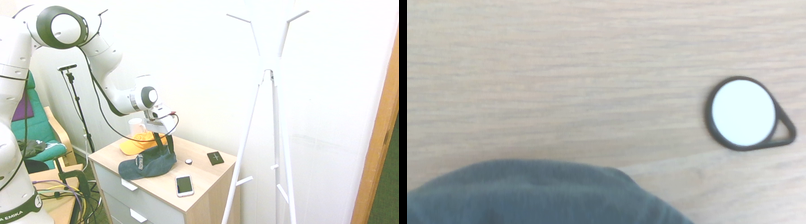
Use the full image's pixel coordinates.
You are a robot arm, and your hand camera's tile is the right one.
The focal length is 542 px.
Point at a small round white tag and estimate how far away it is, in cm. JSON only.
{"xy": [741, 111], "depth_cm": 24.6}
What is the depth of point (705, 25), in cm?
25.1
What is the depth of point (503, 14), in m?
0.232
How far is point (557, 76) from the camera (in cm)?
23.4
